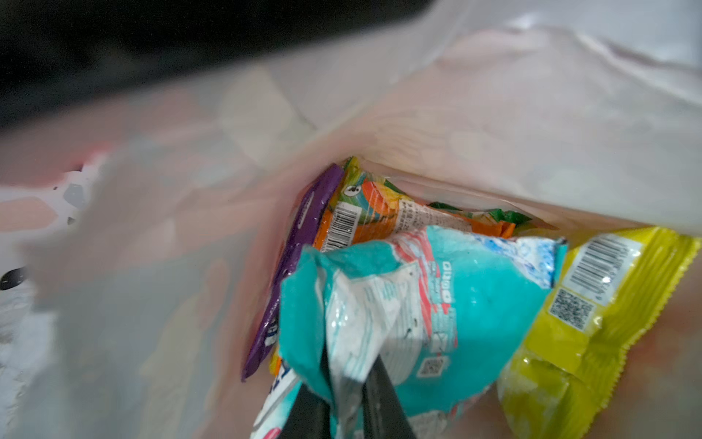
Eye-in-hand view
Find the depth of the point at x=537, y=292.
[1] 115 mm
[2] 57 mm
1
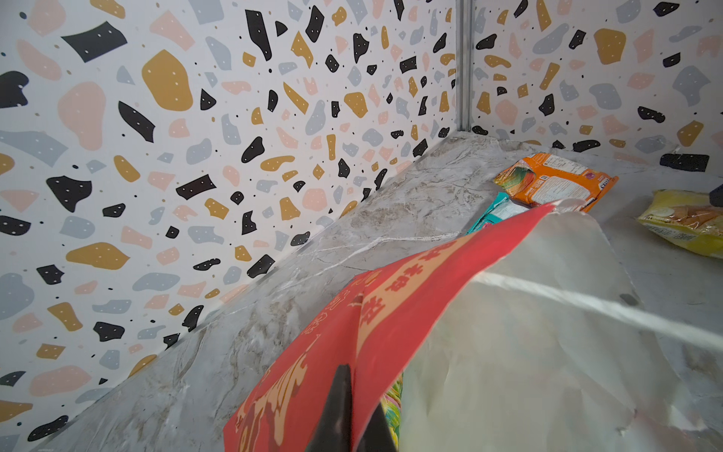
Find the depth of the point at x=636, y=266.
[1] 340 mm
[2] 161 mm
1
